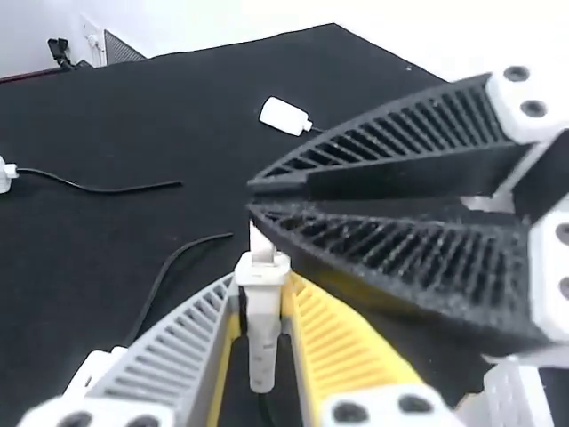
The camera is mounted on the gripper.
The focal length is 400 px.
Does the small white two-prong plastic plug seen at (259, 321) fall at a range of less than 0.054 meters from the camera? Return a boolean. False
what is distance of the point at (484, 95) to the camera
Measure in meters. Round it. Approximately 0.10 meters.
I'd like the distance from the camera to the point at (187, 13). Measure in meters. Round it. Maybe 1.04 meters.
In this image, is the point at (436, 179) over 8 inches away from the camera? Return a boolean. False
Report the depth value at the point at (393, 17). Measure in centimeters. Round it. Roughly 71 centimeters.
